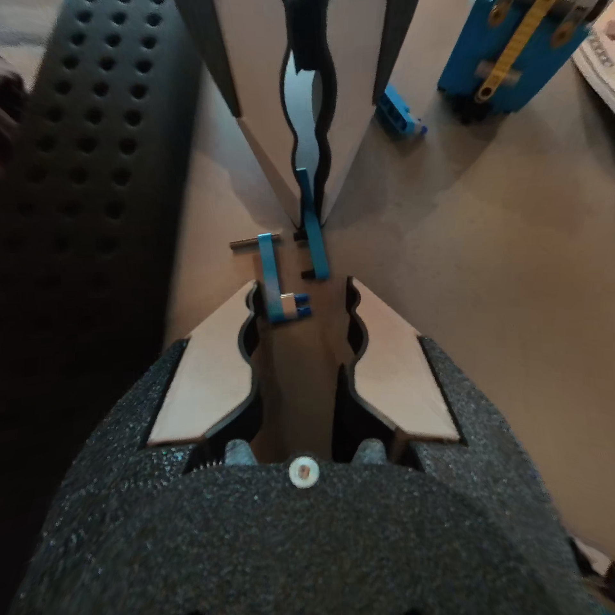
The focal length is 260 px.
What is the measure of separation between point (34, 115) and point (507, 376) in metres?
0.321

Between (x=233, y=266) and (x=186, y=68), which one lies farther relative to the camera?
(x=186, y=68)

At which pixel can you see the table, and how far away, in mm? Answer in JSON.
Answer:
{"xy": [466, 266], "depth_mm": 161}

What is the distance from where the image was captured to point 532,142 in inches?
7.26

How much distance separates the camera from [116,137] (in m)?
0.156

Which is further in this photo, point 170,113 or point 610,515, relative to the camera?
point 170,113

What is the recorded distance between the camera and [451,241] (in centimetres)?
16.5

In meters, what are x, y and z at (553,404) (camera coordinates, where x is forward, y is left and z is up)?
(0.141, -0.135, -0.053)

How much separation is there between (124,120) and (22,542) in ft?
0.717

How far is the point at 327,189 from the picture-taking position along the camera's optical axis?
0.459 feet

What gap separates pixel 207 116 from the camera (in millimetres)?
187

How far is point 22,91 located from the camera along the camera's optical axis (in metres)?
0.208

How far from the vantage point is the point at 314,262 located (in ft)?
0.498

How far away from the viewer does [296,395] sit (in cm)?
14.1

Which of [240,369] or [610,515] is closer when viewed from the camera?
[240,369]

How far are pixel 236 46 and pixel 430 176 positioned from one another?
13.8 cm

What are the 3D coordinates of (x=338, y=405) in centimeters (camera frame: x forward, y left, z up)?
(14.0, -1.7, -5.3)
